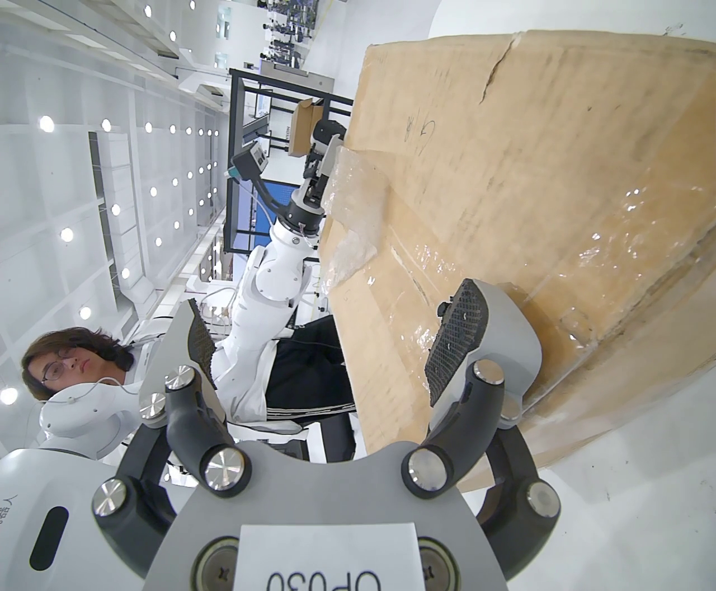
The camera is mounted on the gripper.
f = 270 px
I want to know how far the point at (x=188, y=132) is from the point at (x=145, y=91). I need it in m.
Answer:
1.08 metres
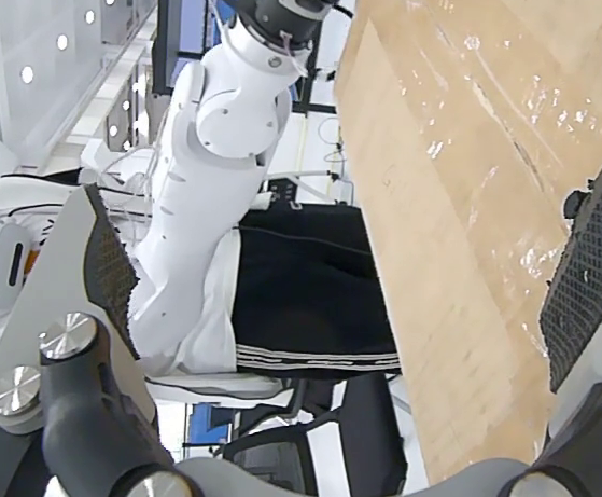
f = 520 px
I want to know how far the point at (x=425, y=295) is from the point at (x=289, y=64). I need it in m.
Answer:
0.30 metres
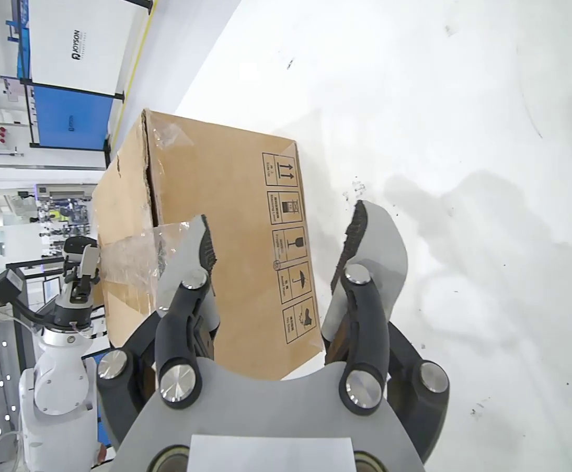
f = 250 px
I want to know how far the point at (x=114, y=383) is from the point at (x=533, y=134). I need it in m.
Answer:
0.23 metres
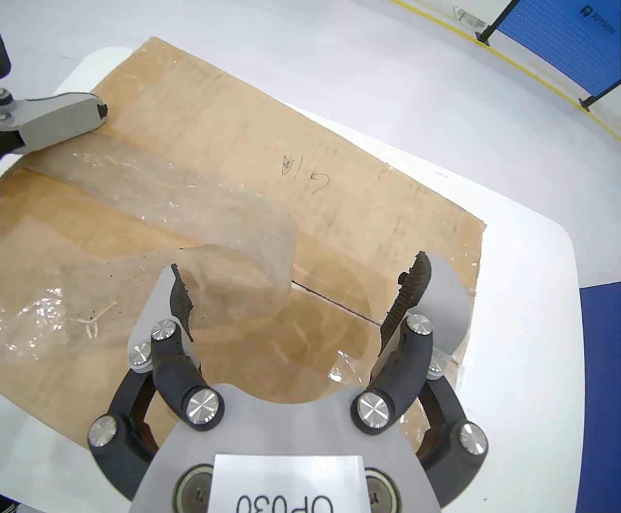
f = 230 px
I want to know how far the point at (x=144, y=194) is from the point at (x=344, y=287). I need it in m.
Answer:
0.14 metres
